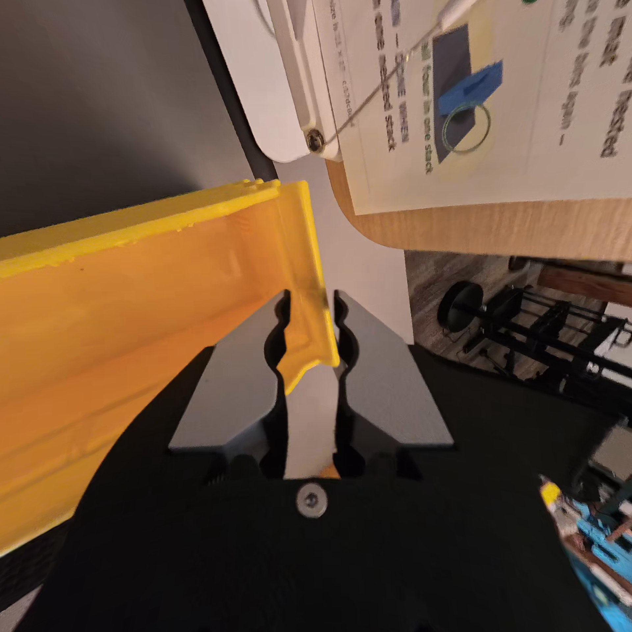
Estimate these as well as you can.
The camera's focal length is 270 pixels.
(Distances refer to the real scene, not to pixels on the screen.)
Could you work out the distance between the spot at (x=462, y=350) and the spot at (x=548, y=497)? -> roughly 228.2 cm
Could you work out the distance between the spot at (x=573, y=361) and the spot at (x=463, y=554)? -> roughly 225.3 cm
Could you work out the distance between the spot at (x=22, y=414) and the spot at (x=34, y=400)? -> roughly 1.2 cm
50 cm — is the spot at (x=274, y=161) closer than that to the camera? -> yes
